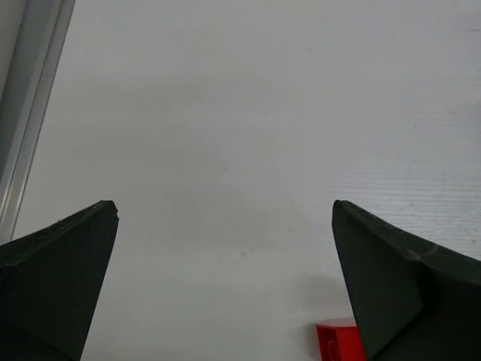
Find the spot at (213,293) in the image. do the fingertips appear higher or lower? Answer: higher
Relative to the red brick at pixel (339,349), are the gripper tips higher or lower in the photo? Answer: higher
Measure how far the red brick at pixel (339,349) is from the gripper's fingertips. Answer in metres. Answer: 0.130 metres
